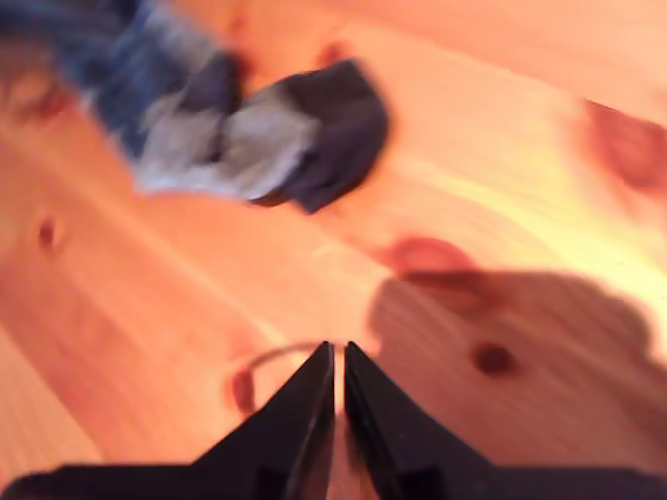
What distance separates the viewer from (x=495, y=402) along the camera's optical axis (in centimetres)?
18.5

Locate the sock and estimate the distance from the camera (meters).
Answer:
(241,126), 0.235 meters

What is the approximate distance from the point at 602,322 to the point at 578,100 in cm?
8.3

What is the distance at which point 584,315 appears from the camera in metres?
0.182

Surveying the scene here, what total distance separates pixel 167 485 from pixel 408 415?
49mm

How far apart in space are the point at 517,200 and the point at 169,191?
0.167 metres

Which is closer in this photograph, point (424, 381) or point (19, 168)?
point (424, 381)

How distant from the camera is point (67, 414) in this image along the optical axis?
260 mm

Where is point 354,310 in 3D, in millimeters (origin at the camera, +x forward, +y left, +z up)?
(215, -9, -24)

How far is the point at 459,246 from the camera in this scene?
20.5cm

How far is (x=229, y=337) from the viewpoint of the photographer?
235 millimetres

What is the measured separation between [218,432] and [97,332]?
0.088m

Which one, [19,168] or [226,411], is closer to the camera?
[226,411]

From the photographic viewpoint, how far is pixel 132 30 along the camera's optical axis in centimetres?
29.7

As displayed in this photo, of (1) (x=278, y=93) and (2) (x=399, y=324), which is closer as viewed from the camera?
(2) (x=399, y=324)

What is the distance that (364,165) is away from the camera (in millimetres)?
225

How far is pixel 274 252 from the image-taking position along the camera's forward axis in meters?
0.238

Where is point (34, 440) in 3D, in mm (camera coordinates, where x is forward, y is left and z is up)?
(263, 146, -93)
